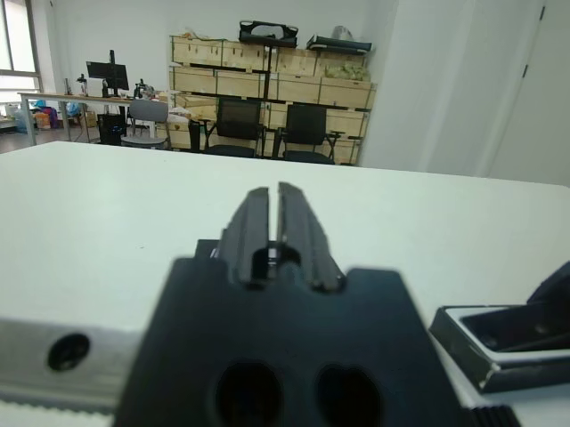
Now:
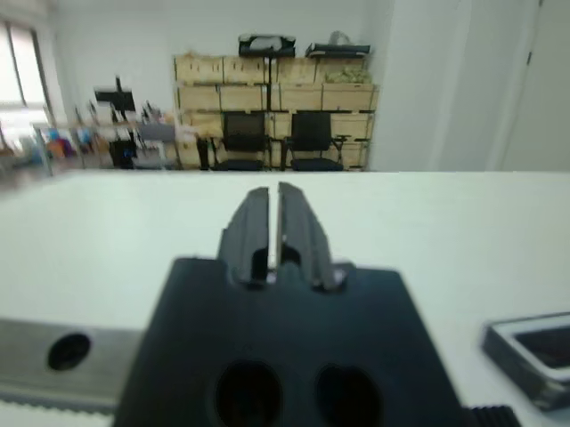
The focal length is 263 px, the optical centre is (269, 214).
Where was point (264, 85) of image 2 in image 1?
[263, 74]
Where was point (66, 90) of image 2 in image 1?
[57, 60]
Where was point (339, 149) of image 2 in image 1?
[332, 145]
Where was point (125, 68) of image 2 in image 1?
[120, 44]
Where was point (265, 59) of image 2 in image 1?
[266, 47]
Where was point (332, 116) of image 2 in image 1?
[328, 111]
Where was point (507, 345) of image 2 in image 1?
[459, 329]
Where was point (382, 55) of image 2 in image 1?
[382, 54]
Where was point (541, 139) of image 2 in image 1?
[527, 151]
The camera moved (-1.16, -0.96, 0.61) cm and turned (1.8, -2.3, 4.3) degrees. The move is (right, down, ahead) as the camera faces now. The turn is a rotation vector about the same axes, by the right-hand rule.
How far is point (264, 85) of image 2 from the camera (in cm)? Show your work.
Same point in image 1: (263, 74)
Lens distortion: small
Corrected for the turn = (263, 74) rotated by (-1.8, 2.3, -4.3) degrees = (264, 85)
Disparity in x = 264 - 264 = 0 px, too small to triangulate
Depth ≈ 256.7 cm
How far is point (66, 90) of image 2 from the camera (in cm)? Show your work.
Same point in image 1: (57, 60)
Lens distortion: small
Corrected for the turn = (57, 60) rotated by (-1.8, 2.3, -4.3) degrees = (67, 90)
Disparity in x = 67 - 66 = 1 px, too small to triangulate
Depth ≈ 342.1 cm
